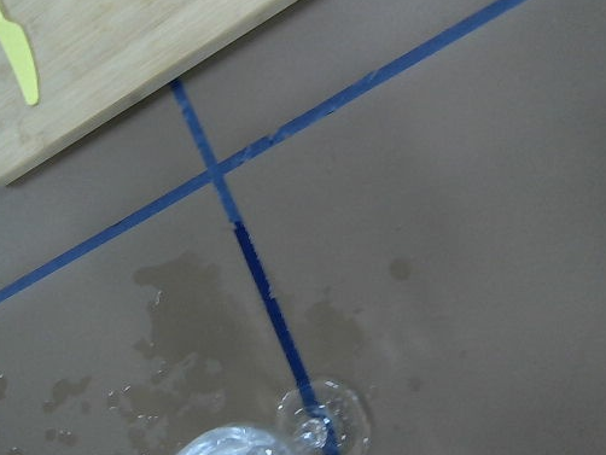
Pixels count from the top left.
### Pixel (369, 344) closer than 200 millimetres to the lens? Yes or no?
No.

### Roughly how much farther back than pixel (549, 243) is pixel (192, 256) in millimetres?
About 71 millimetres further away.

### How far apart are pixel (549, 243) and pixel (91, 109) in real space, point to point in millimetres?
About 352 millimetres apart.

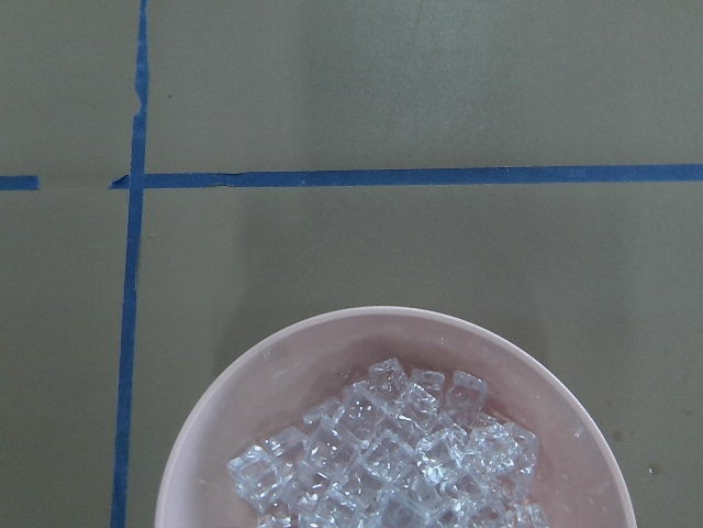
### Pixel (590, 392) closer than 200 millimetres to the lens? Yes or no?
No.

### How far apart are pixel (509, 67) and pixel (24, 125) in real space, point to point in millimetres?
About 334 millimetres apart.

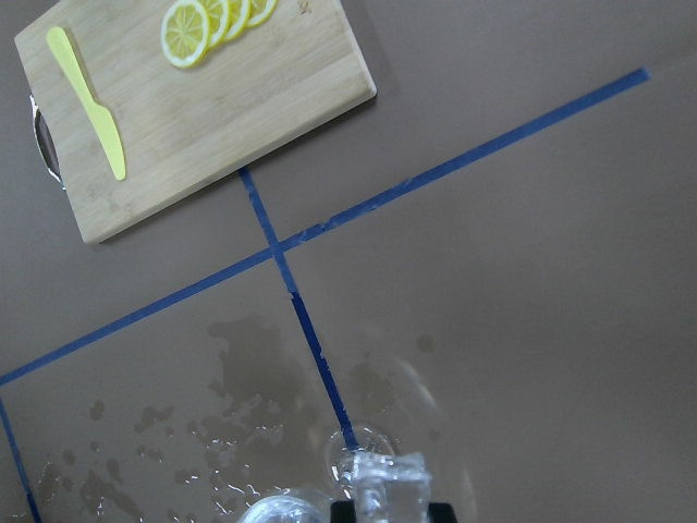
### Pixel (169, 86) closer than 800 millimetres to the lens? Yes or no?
Yes.

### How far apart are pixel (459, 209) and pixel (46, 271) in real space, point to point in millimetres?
About 447 millimetres apart.

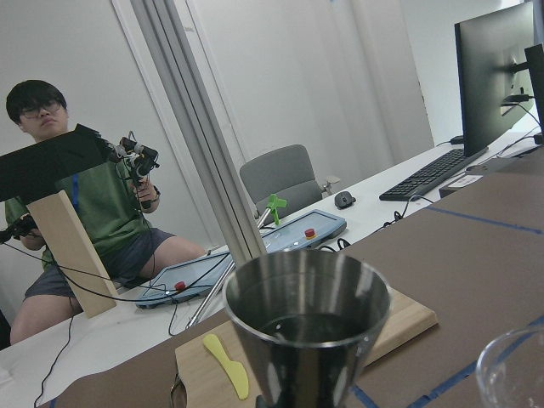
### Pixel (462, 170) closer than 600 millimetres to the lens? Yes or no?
No.

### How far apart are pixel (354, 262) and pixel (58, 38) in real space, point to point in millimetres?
About 2553 millimetres apart.

